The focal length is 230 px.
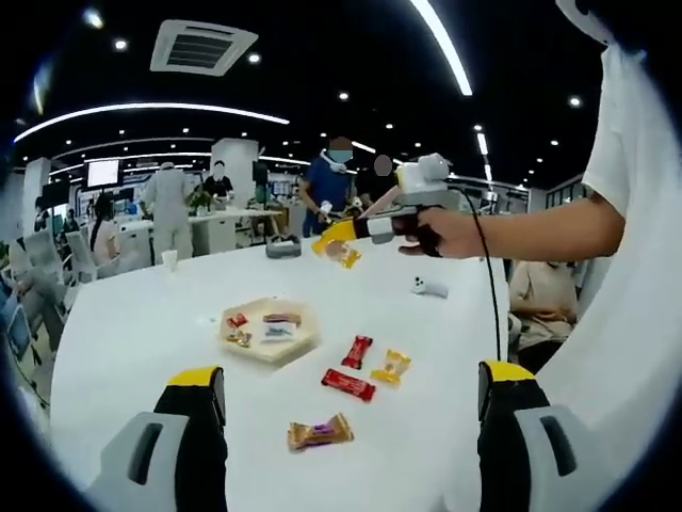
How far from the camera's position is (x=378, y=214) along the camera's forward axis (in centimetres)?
29.7

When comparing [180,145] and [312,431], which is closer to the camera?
[312,431]

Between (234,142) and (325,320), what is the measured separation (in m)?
6.00

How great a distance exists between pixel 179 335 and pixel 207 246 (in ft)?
8.27

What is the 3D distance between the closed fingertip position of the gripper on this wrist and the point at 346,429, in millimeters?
201

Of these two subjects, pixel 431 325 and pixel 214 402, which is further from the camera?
pixel 431 325

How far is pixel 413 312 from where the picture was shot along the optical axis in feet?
1.93

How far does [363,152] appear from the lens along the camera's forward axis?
537.5 centimetres

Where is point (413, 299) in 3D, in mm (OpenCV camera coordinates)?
(206, 114, 668)

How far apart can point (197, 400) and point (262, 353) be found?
312 mm

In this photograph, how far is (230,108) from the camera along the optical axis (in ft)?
9.61

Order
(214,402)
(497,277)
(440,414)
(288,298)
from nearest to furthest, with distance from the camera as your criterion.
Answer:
(214,402) → (440,414) → (288,298) → (497,277)

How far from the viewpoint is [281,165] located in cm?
566.7

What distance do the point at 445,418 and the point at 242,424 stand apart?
292mm

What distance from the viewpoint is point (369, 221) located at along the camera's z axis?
0.956ft

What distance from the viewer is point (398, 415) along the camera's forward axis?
0.27 meters

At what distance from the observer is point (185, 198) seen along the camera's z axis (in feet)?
5.76

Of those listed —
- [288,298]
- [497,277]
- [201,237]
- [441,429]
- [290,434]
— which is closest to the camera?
[290,434]

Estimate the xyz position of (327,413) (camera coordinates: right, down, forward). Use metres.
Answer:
(-0.028, 0.216, 0.270)

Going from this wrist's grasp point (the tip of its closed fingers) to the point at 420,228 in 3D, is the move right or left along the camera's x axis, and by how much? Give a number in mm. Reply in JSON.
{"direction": "right", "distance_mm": 104}

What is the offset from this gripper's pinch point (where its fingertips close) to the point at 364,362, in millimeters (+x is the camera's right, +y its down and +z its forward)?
(36, 135, 265)

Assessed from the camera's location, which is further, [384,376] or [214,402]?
[384,376]

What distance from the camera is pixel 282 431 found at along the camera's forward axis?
0.747 feet

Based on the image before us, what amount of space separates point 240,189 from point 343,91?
3461 mm

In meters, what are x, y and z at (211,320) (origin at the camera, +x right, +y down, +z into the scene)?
(-0.320, 0.138, 0.453)

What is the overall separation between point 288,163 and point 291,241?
5.47 metres

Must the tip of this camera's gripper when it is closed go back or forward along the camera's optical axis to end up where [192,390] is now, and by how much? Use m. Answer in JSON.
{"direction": "back", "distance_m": 0.057}
